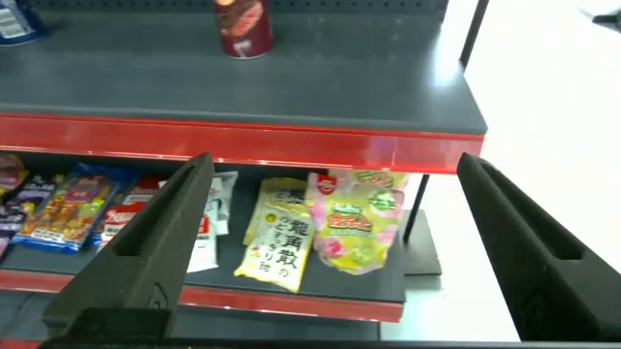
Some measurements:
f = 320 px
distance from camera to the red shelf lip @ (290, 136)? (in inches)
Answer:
12.4 inches
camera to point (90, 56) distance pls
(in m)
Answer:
0.431 meters
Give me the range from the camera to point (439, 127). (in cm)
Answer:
30.7 centimeters
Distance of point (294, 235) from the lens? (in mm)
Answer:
698 millimeters
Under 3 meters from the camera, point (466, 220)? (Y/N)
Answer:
Y
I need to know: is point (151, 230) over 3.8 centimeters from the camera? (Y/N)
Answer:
Y
